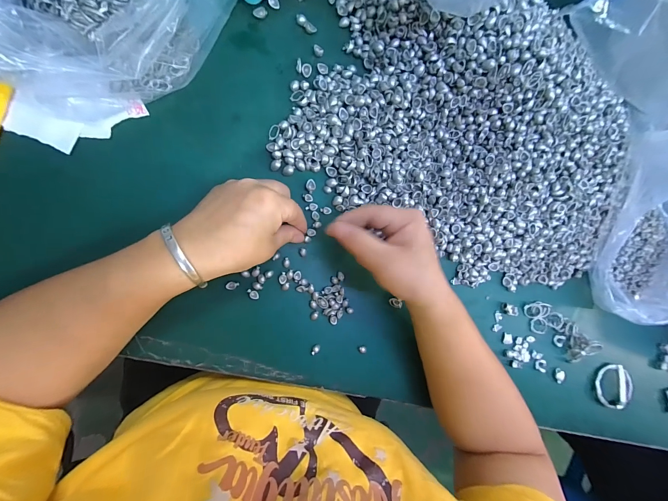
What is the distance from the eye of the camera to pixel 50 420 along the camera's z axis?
0.617ft

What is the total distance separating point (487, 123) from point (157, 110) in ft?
1.173

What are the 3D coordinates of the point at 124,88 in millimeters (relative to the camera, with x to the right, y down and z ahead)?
(-192, -147, 265)

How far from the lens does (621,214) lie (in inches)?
14.06

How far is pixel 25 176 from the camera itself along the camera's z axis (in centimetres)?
24.8

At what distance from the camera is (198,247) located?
210 mm

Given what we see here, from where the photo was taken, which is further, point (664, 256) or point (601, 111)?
point (664, 256)

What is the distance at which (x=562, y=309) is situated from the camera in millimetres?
389

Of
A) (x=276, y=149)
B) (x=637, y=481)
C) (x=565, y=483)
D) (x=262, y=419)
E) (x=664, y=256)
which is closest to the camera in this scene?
(x=262, y=419)

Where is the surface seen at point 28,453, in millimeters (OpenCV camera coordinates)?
(-173, 115, 164)

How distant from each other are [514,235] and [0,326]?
18.47 inches

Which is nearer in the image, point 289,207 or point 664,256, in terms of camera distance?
point 289,207

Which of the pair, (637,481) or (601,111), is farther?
(637,481)

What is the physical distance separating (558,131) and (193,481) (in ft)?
1.532

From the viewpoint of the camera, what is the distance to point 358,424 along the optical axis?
0.262m

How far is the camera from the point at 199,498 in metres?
0.157

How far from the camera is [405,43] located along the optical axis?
0.316 metres

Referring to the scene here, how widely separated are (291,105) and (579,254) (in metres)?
0.409

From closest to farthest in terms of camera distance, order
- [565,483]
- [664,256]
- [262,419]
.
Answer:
[262,419]
[664,256]
[565,483]

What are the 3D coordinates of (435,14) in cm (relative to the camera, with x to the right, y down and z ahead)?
(10.5, -24.3, 30.1)

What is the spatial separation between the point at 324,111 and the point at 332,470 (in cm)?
32.3

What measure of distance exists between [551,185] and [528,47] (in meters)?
0.153

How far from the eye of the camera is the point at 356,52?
1.067 ft
